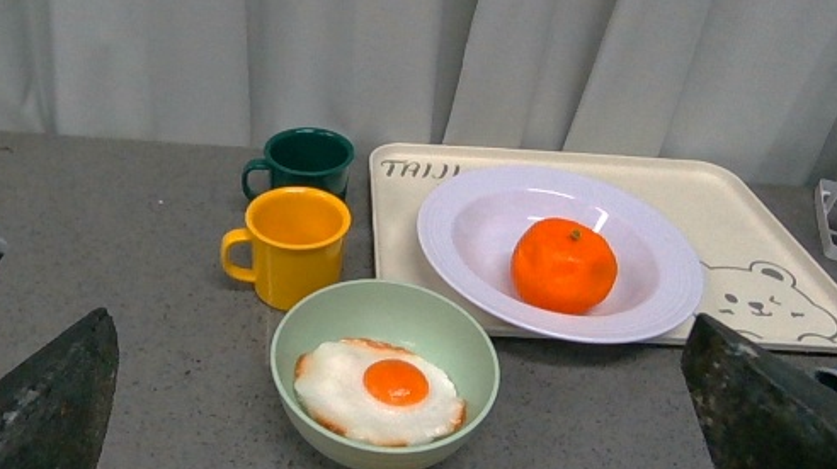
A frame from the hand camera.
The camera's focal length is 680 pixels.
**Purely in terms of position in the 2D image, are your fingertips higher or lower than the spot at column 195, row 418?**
Higher.

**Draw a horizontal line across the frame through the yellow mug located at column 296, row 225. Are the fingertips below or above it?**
Below.

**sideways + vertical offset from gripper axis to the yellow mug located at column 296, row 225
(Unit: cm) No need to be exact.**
4 cm to the left and 21 cm down.

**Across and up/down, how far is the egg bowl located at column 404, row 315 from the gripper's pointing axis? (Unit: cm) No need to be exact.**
4 cm to the right and 23 cm down.

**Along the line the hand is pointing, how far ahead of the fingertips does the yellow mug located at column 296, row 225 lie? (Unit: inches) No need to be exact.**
Around 15 in.

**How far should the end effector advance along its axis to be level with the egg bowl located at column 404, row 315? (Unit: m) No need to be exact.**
Around 0.29 m.

